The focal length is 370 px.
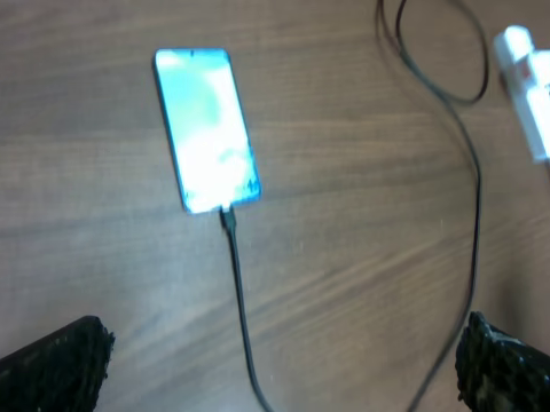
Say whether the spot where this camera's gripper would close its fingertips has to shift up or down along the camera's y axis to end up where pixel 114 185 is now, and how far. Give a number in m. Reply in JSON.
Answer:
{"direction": "up", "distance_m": 0.051}

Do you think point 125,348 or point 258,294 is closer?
point 125,348

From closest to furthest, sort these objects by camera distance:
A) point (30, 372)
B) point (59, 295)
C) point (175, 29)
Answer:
point (30, 372) < point (59, 295) < point (175, 29)

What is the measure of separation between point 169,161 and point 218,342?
17.2 centimetres

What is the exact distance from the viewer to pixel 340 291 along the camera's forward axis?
1.284 ft

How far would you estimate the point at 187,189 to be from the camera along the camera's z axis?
34.5 centimetres

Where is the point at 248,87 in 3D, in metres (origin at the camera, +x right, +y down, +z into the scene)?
(-0.028, -0.127, 0.398)

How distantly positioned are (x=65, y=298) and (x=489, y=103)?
23.31 inches

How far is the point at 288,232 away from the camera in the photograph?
1.254ft

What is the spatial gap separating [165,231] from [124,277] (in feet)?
0.169

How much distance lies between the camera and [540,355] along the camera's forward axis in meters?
0.072

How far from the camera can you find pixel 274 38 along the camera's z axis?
0.424 meters

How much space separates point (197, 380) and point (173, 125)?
0.231m

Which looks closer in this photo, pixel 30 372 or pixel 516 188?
pixel 30 372

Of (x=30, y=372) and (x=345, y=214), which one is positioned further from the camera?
(x=345, y=214)

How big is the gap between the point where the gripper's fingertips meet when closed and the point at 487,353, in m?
0.049

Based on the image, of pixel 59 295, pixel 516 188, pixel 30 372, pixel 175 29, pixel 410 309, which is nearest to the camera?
pixel 30 372

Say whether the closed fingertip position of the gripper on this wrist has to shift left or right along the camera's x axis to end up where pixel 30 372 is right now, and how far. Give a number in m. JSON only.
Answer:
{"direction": "left", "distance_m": 0.048}

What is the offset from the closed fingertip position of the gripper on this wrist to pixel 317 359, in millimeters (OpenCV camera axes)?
(40, 119, 271)

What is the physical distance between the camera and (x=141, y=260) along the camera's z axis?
32.7 cm

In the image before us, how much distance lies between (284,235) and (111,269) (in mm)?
162

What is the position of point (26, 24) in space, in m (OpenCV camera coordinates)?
(-0.217, -0.159, 0.331)

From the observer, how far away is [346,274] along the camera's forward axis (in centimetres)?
39.8

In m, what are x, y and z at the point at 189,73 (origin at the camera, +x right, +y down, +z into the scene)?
(-0.084, -0.130, 0.368)

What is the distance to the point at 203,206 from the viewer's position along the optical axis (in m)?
0.348

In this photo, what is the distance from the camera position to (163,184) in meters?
0.346

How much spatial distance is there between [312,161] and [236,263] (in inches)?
5.52
